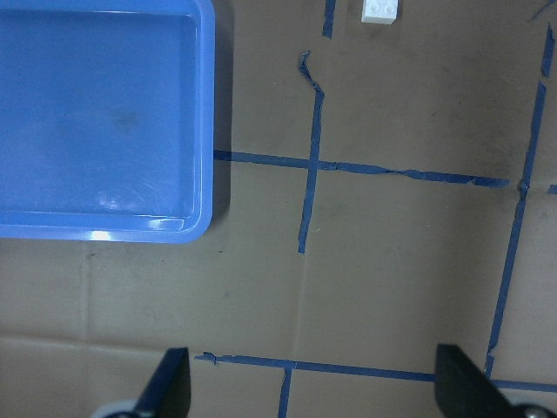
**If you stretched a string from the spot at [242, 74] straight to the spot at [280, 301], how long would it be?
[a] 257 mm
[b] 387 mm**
a

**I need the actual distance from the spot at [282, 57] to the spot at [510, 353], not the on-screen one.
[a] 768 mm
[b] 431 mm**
b

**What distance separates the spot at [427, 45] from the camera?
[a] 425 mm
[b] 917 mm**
a

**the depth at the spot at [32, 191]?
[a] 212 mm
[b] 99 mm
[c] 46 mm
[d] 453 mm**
d

